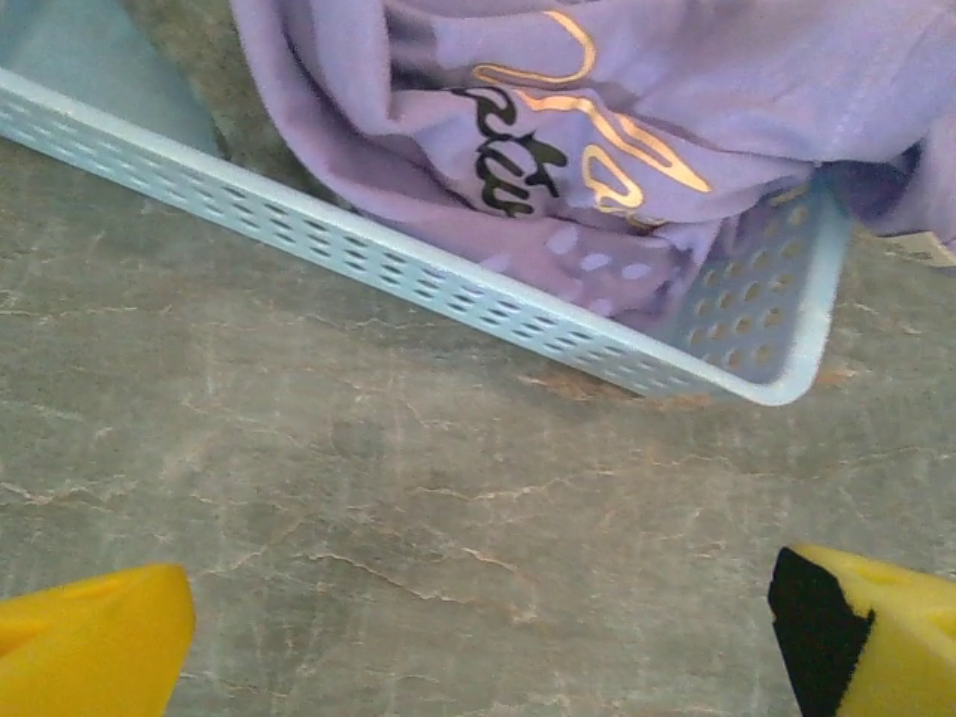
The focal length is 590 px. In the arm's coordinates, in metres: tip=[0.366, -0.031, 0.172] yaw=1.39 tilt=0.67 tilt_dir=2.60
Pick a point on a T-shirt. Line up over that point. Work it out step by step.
T-shirt: at (672, 75)
Where the gripper would land: (382, 506)
Error right in the image ~ 0.079 m
Error up in the image ~ 0.136 m
Image right, in the arm's axes = (cos(yaw), sin(yaw)) = (cos(1.39), sin(1.39)) = (0.180, 0.984)
Image up, in the arm's axes = (-sin(yaw), cos(yaw)) = (-0.984, 0.180)
Move = error right * image right + error up * image up = 0.079 * (0.180, 0.984) + 0.136 * (-0.984, 0.180) = (-0.120, 0.102) m
Target = tip + move = (0.366, -0.031) + (-0.120, 0.102) = (0.246, 0.071) m
Length of the move = sqrt((-0.120)**2 + 0.102**2) = 0.157 m
Lined up already (within 0.02 m)? 0.157 >= 0.02, so no
